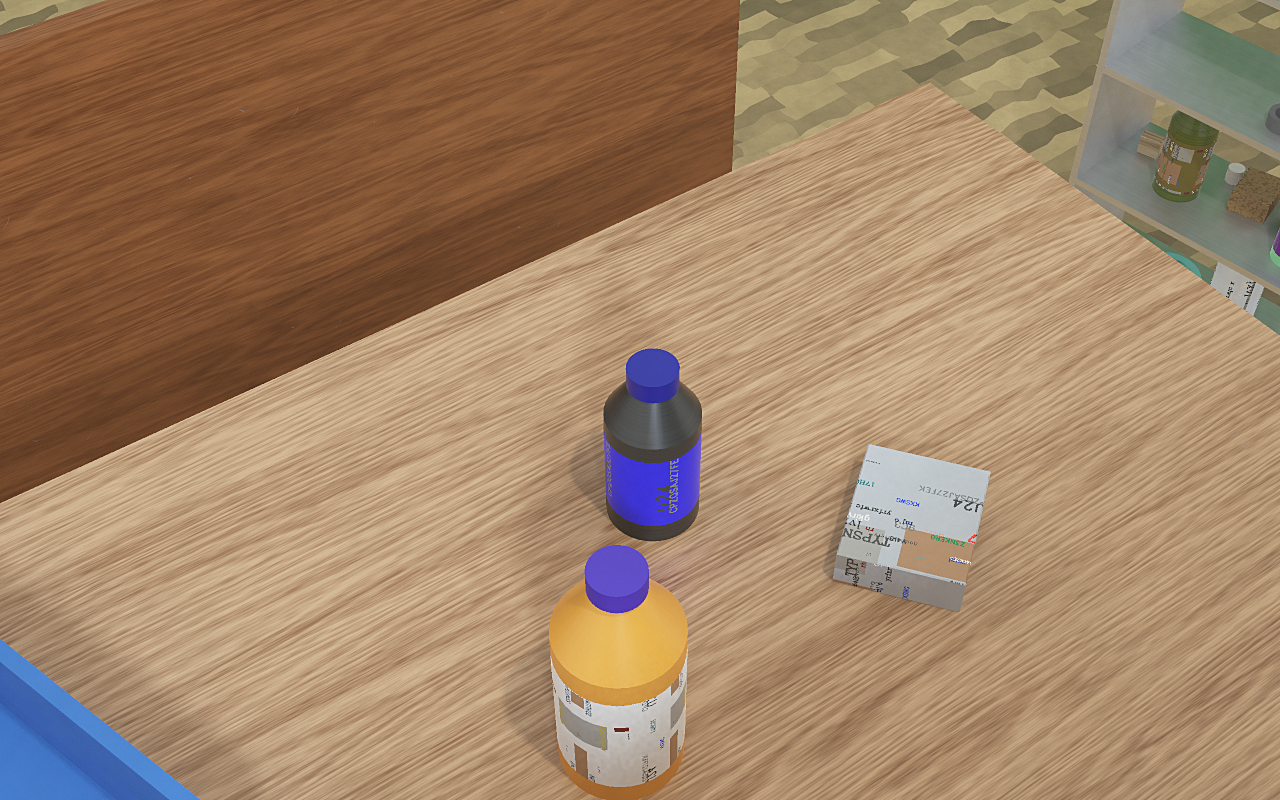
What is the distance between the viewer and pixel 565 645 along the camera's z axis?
0.751 metres

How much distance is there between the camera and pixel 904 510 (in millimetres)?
919

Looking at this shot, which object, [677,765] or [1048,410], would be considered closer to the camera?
[677,765]

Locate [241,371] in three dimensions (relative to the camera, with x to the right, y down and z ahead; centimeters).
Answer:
(-34.9, -2.5, 137.4)

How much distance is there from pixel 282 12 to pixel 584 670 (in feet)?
2.118

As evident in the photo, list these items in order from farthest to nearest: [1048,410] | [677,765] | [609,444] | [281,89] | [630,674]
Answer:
[281,89] > [1048,410] > [609,444] > [677,765] > [630,674]

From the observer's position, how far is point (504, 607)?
0.907m

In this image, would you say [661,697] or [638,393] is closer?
[661,697]

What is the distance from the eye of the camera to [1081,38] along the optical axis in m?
2.905

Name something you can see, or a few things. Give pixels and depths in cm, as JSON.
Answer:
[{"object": "bottle", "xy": [652, 449], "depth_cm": 87.8}]

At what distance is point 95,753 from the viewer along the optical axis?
2.571ft

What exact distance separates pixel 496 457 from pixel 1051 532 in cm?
34.2

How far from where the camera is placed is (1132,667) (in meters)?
0.877

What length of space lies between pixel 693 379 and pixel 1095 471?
260mm

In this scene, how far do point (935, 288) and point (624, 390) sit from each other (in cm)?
30.5

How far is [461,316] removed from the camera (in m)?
1.072

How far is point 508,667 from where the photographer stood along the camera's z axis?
0.879 meters

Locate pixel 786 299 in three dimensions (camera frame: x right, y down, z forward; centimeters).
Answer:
(10.1, -6.9, 108.1)
